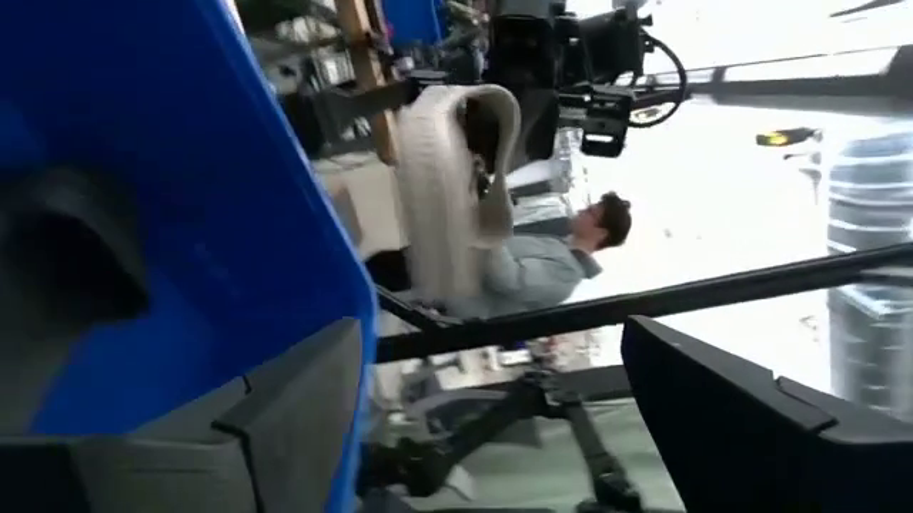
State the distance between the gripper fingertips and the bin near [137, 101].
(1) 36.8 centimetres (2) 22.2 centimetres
(1) 36.8 centimetres
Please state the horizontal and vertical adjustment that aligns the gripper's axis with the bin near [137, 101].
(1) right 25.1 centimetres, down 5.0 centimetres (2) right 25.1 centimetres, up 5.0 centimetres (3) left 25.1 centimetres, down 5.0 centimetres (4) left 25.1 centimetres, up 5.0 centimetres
(4) left 25.1 centimetres, up 5.0 centimetres
